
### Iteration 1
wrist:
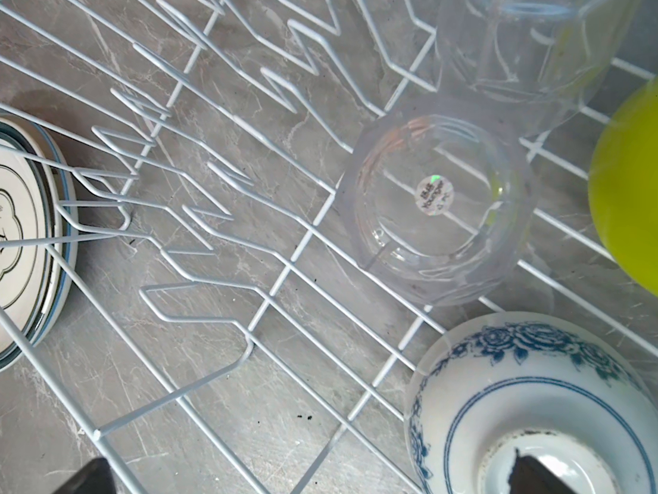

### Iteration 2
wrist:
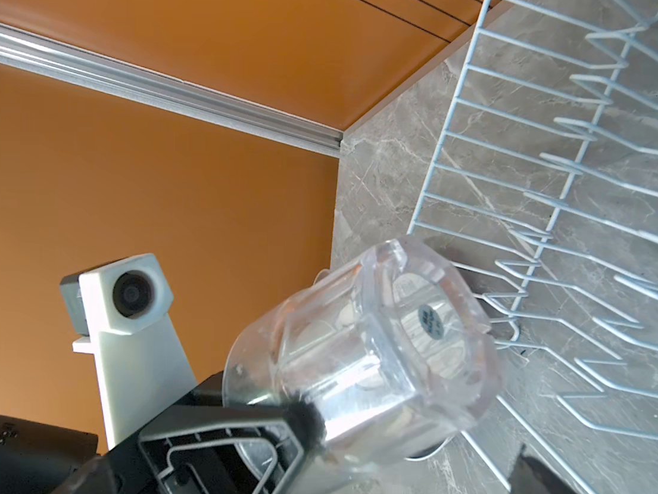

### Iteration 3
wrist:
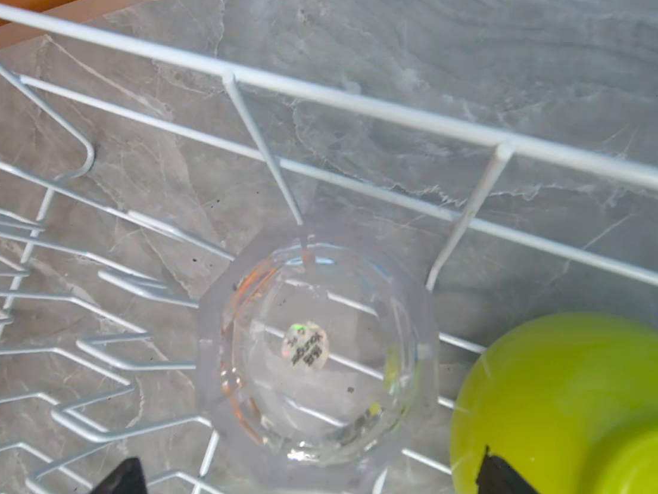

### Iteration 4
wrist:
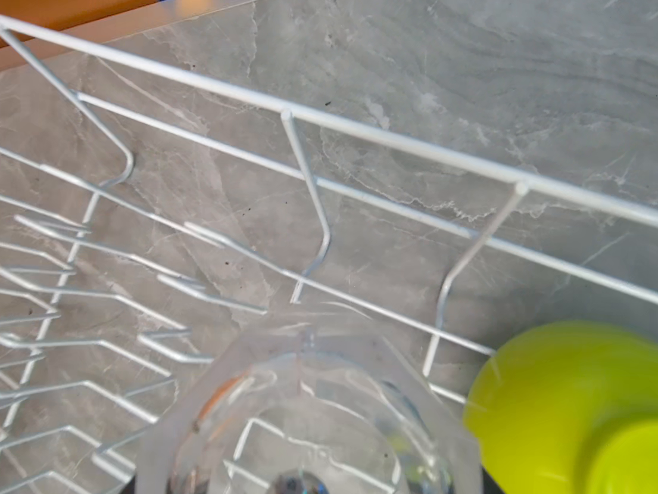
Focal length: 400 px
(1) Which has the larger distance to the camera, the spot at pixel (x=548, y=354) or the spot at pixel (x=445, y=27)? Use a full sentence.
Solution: Between the spot at pixel (x=445, y=27) and the spot at pixel (x=548, y=354), the one that lies farther from the camera is the spot at pixel (x=445, y=27).
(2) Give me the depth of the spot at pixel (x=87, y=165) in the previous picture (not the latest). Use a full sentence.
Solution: The spot at pixel (x=87, y=165) in the previous picture (not the latest) appears at a camera distance of 25.5 centimeters.
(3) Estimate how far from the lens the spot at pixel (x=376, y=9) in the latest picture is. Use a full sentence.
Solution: From where the picture was taken, the spot at pixel (x=376, y=9) in the latest picture is about 27.1 centimeters away.
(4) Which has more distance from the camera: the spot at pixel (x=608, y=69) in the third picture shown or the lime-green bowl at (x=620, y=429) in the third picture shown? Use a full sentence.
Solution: Depth comparison of the lime-green bowl at (x=620, y=429) in the third picture shown and the spot at pixel (x=608, y=69) in the third picture shown: the farther is the spot at pixel (x=608, y=69) in the third picture shown.
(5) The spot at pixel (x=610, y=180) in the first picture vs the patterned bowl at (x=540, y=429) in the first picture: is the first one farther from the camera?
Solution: Yes.
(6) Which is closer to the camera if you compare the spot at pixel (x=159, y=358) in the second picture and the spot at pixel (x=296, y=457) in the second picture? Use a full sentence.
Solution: Between the spot at pixel (x=296, y=457) in the second picture and the spot at pixel (x=159, y=358) in the second picture, the nearer to the camera turns out to be the spot at pixel (x=296, y=457) in the second picture.
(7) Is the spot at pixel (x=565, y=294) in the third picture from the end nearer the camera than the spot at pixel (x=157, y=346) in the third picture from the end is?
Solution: No.
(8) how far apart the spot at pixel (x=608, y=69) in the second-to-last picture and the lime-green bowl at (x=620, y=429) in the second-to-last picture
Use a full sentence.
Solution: The segment joining the spot at pixel (x=608, y=69) in the second-to-last picture and the lime-green bowl at (x=620, y=429) in the second-to-last picture has a length of 17.8 centimeters.
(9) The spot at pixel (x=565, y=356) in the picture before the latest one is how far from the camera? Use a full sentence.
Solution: In camera coordinates, the spot at pixel (x=565, y=356) in the picture before the latest one has a depth of 14.4 centimeters.
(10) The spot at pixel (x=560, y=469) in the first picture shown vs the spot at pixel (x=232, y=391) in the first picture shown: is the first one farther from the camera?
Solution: No.
